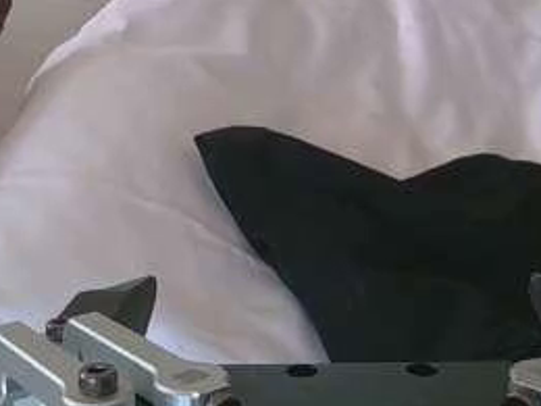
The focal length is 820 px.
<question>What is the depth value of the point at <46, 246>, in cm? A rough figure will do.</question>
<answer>About 32 cm.</answer>
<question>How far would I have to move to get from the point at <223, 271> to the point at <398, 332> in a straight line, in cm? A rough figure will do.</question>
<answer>About 7 cm.</answer>
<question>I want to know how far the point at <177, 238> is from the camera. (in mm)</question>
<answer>About 347 mm.</answer>
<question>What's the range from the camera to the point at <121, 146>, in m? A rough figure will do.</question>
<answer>About 0.39 m.</answer>
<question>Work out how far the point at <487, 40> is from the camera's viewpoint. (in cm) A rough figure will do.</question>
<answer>About 78 cm.</answer>
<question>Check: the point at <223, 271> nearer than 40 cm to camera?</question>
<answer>Yes.</answer>
